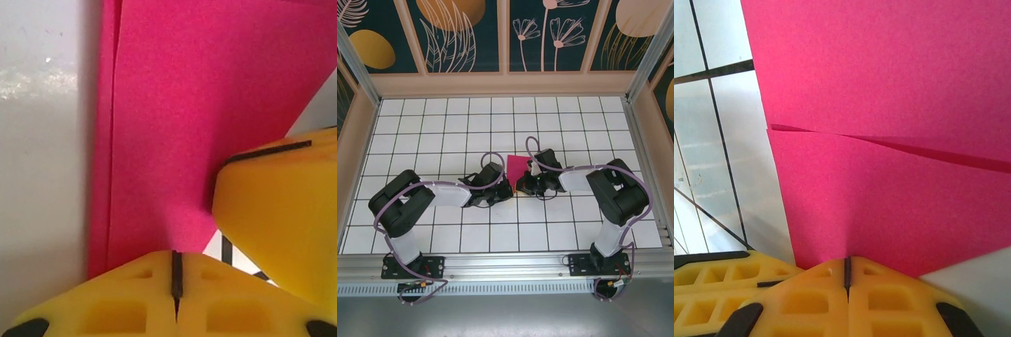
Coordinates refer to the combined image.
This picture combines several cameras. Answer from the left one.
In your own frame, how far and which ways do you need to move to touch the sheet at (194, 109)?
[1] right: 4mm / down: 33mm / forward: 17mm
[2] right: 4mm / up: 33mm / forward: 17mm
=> 2
